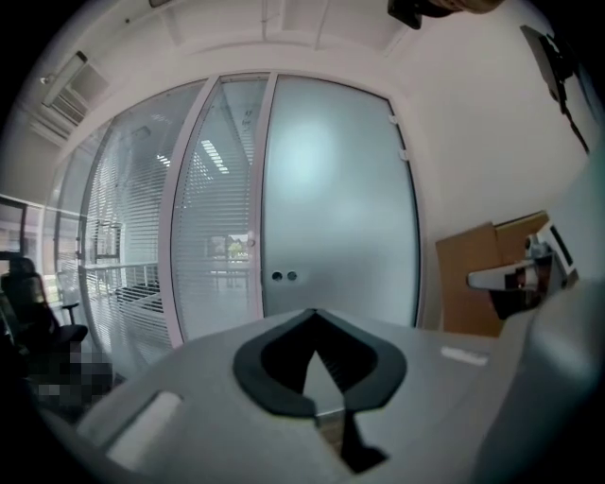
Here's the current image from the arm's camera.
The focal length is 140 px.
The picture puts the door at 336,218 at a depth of 626 millimeters.
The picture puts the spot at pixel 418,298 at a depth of 677 millimeters.
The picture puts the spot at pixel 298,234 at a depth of 589 millimeters.
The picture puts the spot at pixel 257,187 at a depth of 552 millimeters.
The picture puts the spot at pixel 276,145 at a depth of 594 millimeters.
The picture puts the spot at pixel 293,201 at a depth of 593 millimeters.
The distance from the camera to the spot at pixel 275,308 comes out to 549 millimeters.
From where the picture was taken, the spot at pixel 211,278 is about 498 millimeters away.
